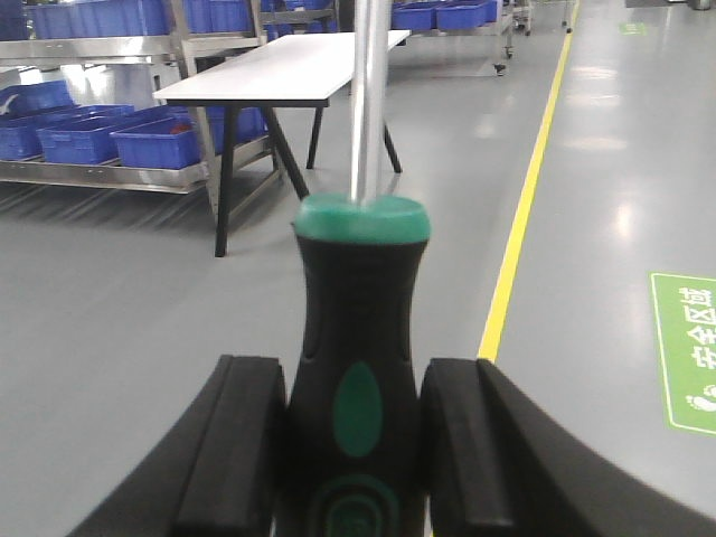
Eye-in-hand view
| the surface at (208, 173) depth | 2.4 m |
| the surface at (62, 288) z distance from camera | 2.3 m |
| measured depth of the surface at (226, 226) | 2.3 m |
